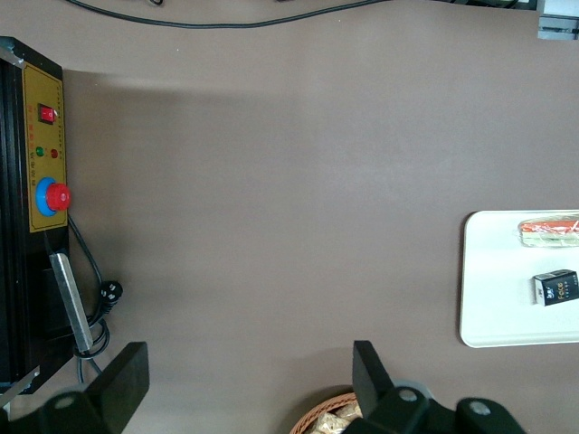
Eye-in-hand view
what is distance between point (229, 92) and point (315, 61)
[cm] -> 15.0 centimeters
I need the actual distance from point (384, 99) to point (191, 54), not the on-screen one. [cm] -> 32.5 centimeters
What depth does the camera see point (384, 99) at (cm)? -> 59.4 centimeters
What's the z-distance of point (251, 242) from the camera (cm)? -> 59.8 centimeters
